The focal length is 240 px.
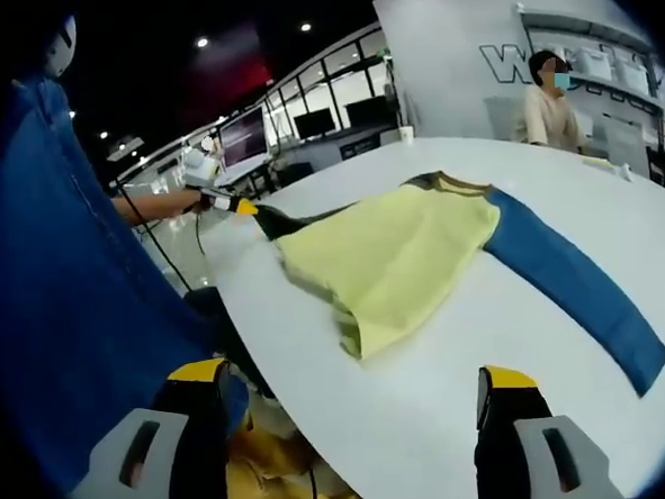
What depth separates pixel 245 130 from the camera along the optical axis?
0.94 m

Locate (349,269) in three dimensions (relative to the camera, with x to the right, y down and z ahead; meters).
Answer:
(0.023, 0.027, 0.326)

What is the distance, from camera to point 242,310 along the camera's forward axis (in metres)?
0.33

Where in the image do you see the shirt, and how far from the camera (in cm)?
(392, 253), 32.1 cm

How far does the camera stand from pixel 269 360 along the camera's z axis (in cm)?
24.1

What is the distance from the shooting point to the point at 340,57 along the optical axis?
10.989ft

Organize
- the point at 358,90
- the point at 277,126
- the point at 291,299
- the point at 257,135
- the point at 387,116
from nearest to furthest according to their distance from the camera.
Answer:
the point at 291,299
the point at 257,135
the point at 387,116
the point at 358,90
the point at 277,126

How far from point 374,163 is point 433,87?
85.81 inches

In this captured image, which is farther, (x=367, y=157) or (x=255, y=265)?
(x=367, y=157)

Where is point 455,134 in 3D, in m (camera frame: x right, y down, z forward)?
(1.379, -1.343, 2.243)

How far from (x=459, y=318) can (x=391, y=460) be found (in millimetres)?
153

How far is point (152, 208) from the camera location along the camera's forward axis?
39.1 cm

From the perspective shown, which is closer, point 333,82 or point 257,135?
point 257,135

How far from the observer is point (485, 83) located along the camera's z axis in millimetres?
1687

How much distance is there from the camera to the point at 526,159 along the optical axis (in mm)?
556

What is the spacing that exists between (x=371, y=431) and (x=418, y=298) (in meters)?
0.14

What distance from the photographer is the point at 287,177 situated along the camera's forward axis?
2.99 m

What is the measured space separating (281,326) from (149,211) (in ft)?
1.26
